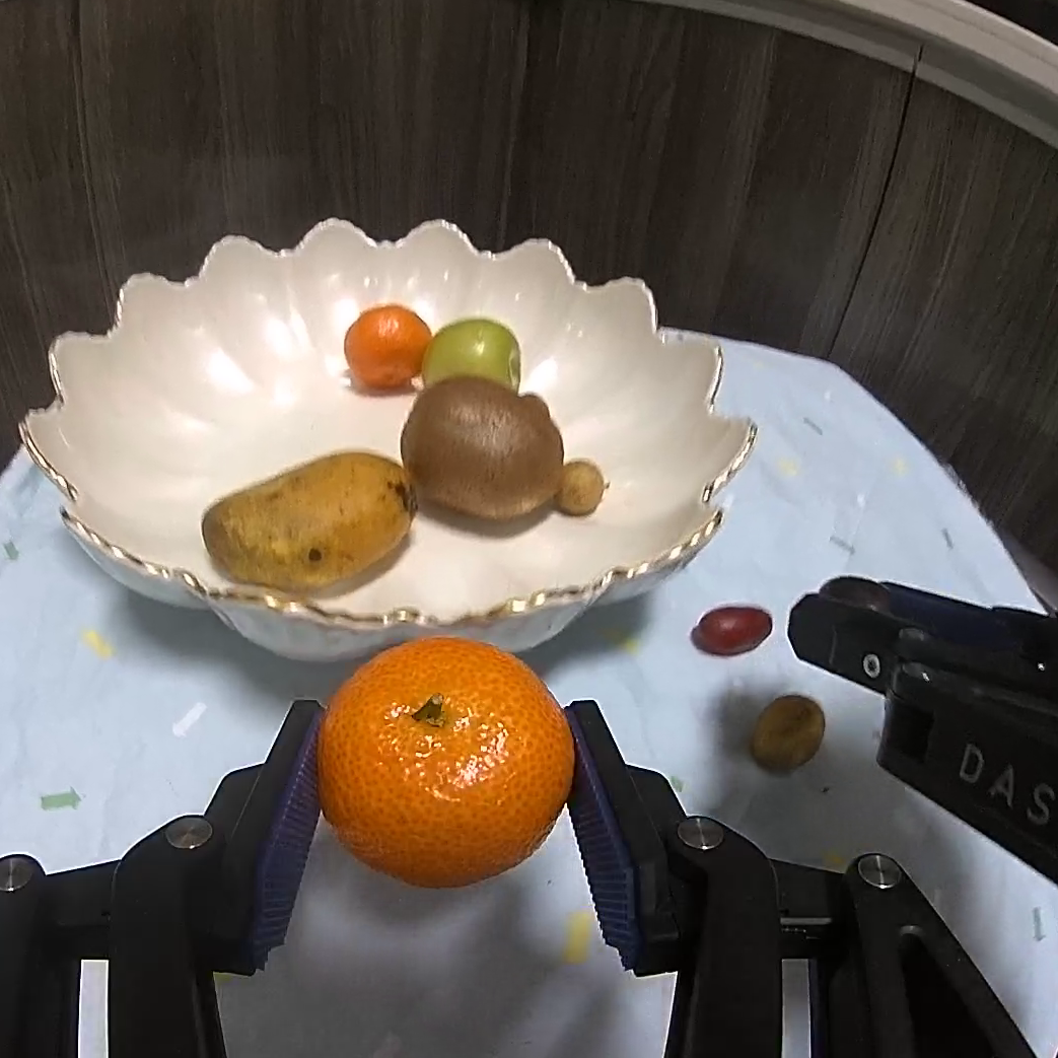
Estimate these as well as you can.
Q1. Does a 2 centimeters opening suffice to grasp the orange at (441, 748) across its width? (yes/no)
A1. No.

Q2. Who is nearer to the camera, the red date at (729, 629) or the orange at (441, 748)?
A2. The orange.

